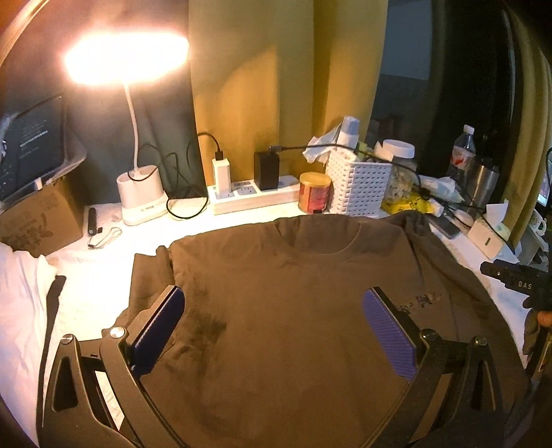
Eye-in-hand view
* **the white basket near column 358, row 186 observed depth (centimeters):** 32.0
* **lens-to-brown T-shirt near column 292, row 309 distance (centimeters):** 21.9
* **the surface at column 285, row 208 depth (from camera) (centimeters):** 39.0
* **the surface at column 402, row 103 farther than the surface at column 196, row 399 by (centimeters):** 43.2
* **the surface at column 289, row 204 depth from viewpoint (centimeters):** 39.9
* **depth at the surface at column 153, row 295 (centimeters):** 20.0
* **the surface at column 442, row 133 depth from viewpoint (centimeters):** 62.5
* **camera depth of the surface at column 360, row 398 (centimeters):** 13.7
